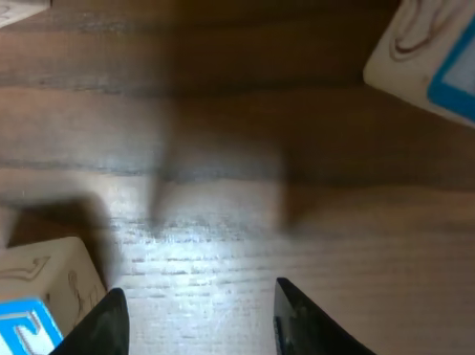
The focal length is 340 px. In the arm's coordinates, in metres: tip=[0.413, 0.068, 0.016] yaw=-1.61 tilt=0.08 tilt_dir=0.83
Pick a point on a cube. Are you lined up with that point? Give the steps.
Cube: at (27, 303)
Where the gripper would land: (194, 261)
Offset right in the picture: about -0.043 m
Offset up in the picture: about 0.005 m, after correcting for the viewing angle (in raw pixels, the point is below the landing spot)
Picture right, in the arm's axes = (cos(yaw), sin(yaw)) = (cos(-1.61), sin(-1.61)) = (-0.039, -0.999)
Picture up, in the arm's axes = (-sin(yaw), cos(yaw)) = (0.999, -0.039)
Move = offset right * picture right + offset up * picture up = -0.043 * (-0.039, -0.999) + 0.005 * (0.999, -0.039) = (0.007, 0.043) m
Goal = tip + move = (0.413, 0.068) + (0.007, 0.043) = (0.420, 0.111) m
Length of the move = sqrt(0.007^2 + 0.043^2) = 0.044 m
Lined up (within 0.02 m)? 0.044 >= 0.02, so no
